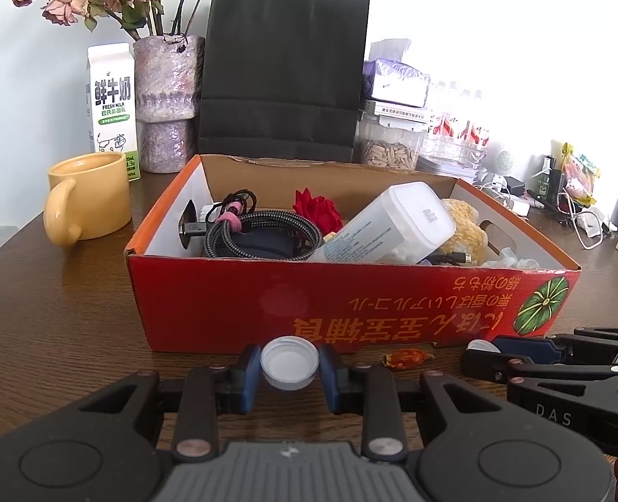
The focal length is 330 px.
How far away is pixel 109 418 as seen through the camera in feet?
0.191

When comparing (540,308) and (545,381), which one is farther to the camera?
(540,308)

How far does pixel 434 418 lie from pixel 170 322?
14.3cm

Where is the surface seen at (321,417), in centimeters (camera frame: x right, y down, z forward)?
(0.7, 8.7, 15.7)

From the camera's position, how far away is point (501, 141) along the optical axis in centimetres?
60.9

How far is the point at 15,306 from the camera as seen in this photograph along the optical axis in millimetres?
186

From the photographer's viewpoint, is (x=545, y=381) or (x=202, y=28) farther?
(x=202, y=28)

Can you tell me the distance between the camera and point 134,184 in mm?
456

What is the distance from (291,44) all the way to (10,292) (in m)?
0.494

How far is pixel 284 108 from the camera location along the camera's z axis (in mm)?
485

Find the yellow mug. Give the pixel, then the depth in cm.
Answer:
[88, 198], 27.1 cm

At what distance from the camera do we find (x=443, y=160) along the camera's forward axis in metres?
0.561

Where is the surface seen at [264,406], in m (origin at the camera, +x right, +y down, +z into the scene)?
(-0.023, 0.082, 0.159)

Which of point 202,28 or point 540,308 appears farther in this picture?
point 202,28

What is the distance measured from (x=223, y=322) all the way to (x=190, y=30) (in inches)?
21.92

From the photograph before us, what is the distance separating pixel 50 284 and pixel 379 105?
1.552 feet

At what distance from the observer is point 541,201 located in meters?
0.667

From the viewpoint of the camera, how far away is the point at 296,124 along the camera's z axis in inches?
19.61
